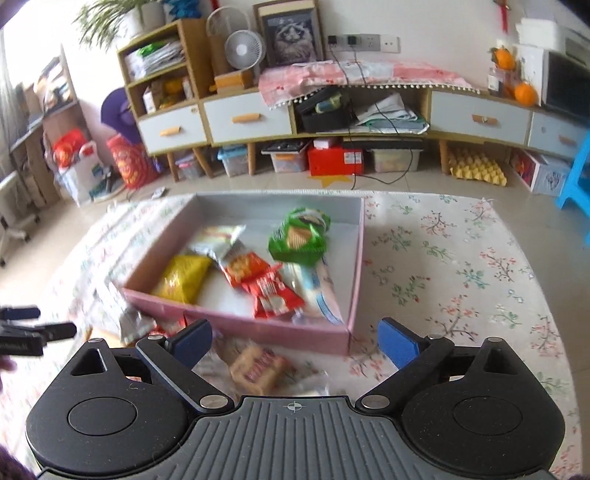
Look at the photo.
Since the box @ (345, 235) won't move, the yellow packet @ (185, 272) must go to the right in the image to meet it.
For the yellow packet @ (185, 272) to get to the green packet @ (298, 240), it must be dragged across the image to the right.
